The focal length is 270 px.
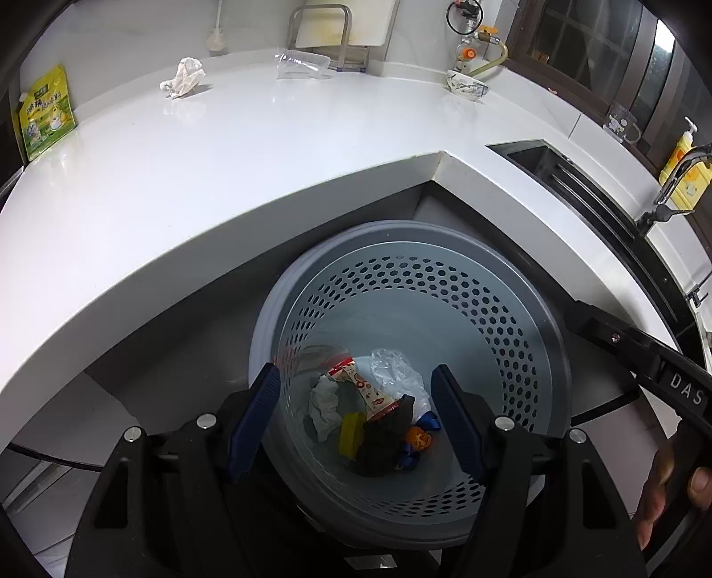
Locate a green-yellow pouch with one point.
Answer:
[45, 113]

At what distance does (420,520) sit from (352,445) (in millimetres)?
193

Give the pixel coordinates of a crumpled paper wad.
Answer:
(184, 77)

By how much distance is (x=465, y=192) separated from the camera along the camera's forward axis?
232 millimetres

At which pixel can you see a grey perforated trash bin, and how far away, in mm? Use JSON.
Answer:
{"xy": [511, 320], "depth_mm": 254}

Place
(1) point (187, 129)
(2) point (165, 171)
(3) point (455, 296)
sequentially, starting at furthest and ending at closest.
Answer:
(3) point (455, 296), (1) point (187, 129), (2) point (165, 171)

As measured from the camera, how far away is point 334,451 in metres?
0.323

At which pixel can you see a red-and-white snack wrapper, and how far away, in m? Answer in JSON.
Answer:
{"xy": [365, 391], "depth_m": 0.360}

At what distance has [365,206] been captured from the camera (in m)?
0.215

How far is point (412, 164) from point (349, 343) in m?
0.250

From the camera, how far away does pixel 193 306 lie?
6.22 inches

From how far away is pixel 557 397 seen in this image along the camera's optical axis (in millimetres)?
185

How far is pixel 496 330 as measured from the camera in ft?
0.901

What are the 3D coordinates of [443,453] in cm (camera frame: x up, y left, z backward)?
(-21.4, -12.1, -31.8)

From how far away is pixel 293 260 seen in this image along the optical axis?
209 mm

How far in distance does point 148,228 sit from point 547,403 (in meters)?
0.328

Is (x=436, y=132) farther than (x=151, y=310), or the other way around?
(x=436, y=132)

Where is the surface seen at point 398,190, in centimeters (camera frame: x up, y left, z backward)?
(9.3, -3.6, -22.2)

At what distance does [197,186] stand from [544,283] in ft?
0.975

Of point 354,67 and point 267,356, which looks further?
point 354,67

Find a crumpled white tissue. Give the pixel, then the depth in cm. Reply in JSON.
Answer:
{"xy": [324, 405], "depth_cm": 36.7}

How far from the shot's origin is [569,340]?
216 mm

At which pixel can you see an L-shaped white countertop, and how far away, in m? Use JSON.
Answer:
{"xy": [222, 169], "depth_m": 0.147}
